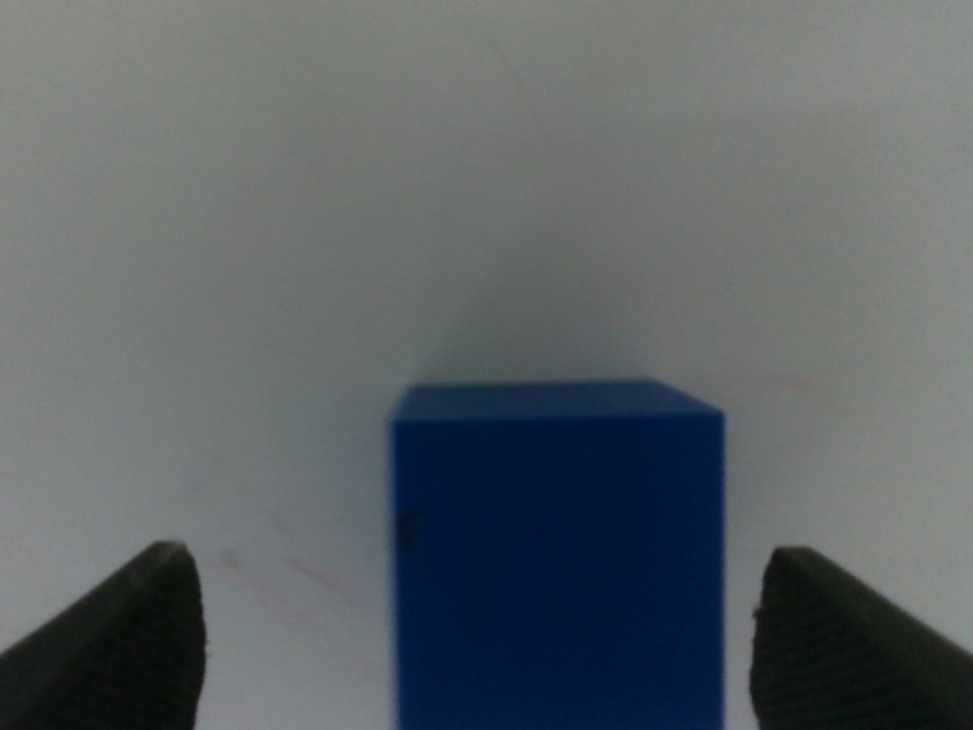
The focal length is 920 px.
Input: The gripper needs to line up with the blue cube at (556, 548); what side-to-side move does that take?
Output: Right 12 millimeters.
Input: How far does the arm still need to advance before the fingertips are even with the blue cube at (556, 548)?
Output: Around 18 millimeters.
